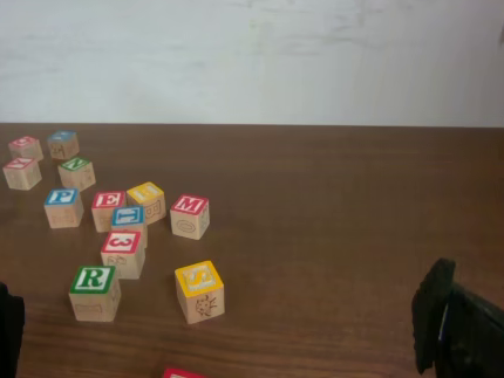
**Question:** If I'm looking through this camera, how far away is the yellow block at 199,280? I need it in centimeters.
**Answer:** 29.2 centimeters.

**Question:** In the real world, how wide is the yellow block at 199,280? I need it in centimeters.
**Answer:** 2.9 centimeters.

